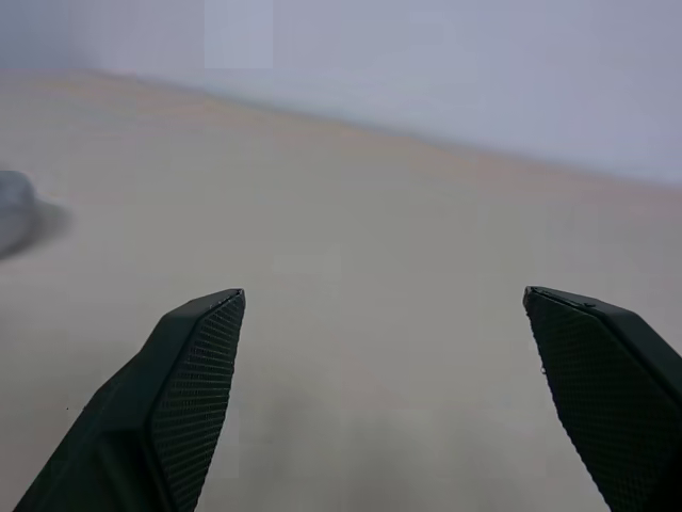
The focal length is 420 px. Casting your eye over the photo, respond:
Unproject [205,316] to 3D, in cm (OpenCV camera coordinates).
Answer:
(-2.5, 1.1, 7.9)

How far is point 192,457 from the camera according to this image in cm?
7.1

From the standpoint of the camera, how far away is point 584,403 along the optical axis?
7.9 cm

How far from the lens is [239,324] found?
101 millimetres

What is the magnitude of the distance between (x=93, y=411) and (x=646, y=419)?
81mm

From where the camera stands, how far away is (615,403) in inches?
2.75

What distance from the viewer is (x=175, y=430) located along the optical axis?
0.212ft

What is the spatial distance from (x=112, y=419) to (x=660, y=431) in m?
0.078

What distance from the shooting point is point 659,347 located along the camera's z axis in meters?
0.067

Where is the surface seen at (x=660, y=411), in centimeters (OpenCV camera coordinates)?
(4.7, 2.3, 6.1)

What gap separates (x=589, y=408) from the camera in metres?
0.077

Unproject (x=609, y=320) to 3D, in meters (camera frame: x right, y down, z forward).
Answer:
(0.048, 0.011, 0.074)

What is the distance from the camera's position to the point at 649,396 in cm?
6.2

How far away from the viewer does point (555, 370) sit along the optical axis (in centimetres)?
8.9

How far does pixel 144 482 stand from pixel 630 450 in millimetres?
74
